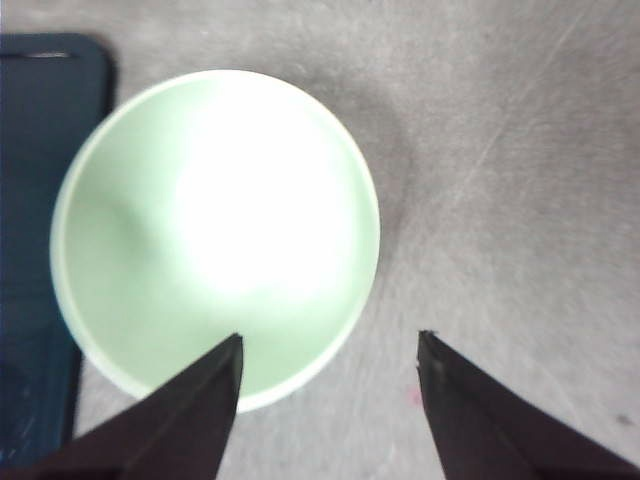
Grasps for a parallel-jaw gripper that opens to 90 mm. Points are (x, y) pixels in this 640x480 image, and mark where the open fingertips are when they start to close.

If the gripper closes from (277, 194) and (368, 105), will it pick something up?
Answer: Yes

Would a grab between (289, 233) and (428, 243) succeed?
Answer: Yes

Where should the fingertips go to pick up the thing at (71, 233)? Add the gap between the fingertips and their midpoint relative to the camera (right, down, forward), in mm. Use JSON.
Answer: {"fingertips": [[273, 190], [275, 57]], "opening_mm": 66, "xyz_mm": [-26, -56, 218]}

